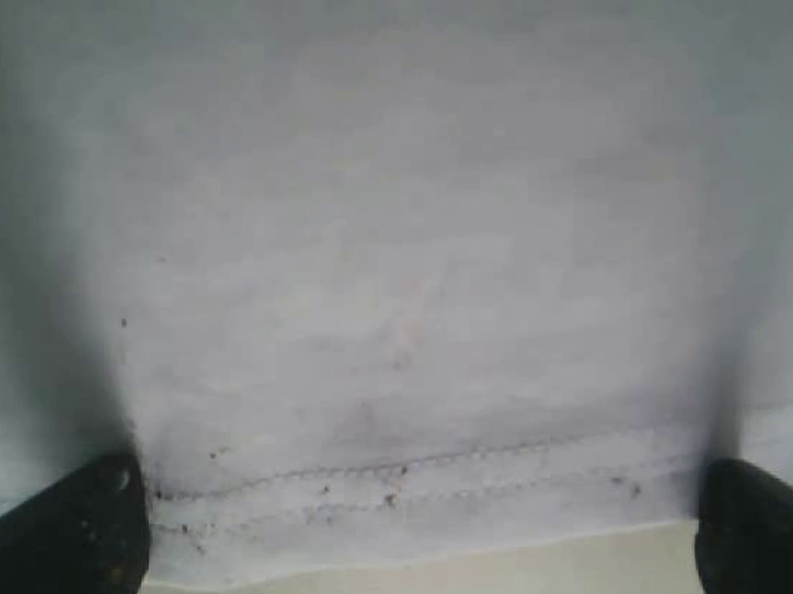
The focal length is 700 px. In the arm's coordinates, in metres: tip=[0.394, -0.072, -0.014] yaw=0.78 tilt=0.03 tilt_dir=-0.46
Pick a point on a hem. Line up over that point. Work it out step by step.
Hem: pixel (426, 479)
Where the gripper would land: (419, 502)
Gap right in the image ≈ 0.001 m
Gap up in the image ≈ 0.004 m
Image right, in the arm's axes = (cos(yaw), sin(yaw)) = (cos(0.78), sin(0.78)) = (0.711, 0.703)
Image up, in the arm's axes = (-sin(yaw), cos(yaw)) = (-0.703, 0.711)
Move = gap right × image right + gap up × image up = 0.001 × (0.711, 0.703) + 0.004 × (-0.703, 0.711) = (-0.002, 0.004) m
New position = tip + move = (0.394, -0.072) + (-0.002, 0.004) = (0.392, -0.068) m
Distance to move = √((-0.002)² + 0.004²) = 0.004 m
Lined up before moving (within 0.02 m)? 0.004 < 0.02, so yes
